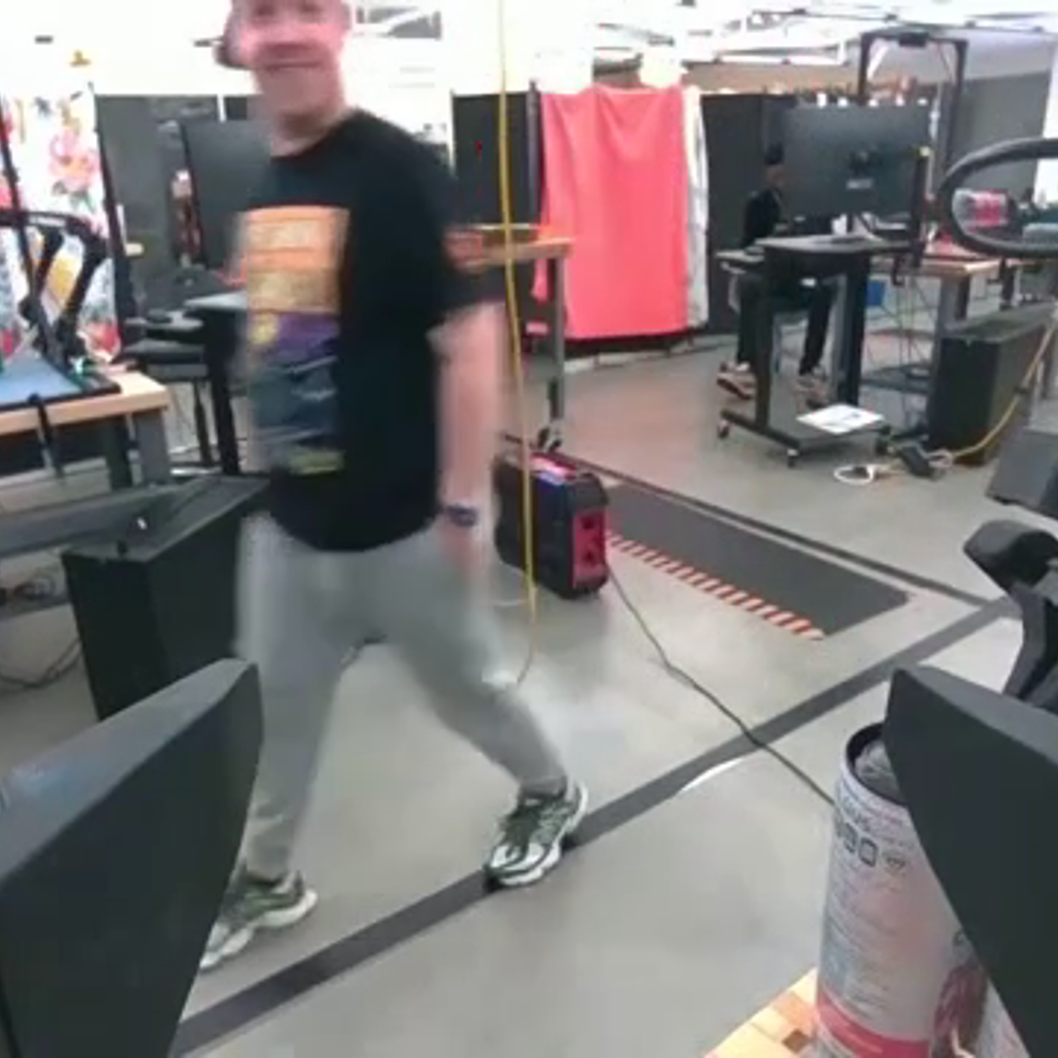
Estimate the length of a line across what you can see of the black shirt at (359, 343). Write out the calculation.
Real size ≈ 58.6 cm
Edges: (353, 116), (366, 548)
Size in pixels = √((366 − 353)² + (548 − 116)²) = 432 px
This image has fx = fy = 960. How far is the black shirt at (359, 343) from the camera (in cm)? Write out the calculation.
Distance from the camera = focal length × real size ÷ size in pixels = 960 × 58.6 ÷ 432 = 130.2 cm
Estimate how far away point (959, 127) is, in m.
5.220
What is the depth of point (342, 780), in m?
2.312
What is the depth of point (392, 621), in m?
1.478
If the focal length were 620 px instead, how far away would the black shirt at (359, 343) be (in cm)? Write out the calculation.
Distance from the camera = focal length × real size ÷ size in pixels = 620 × 58.6 ÷ 432 = 84.1 cm
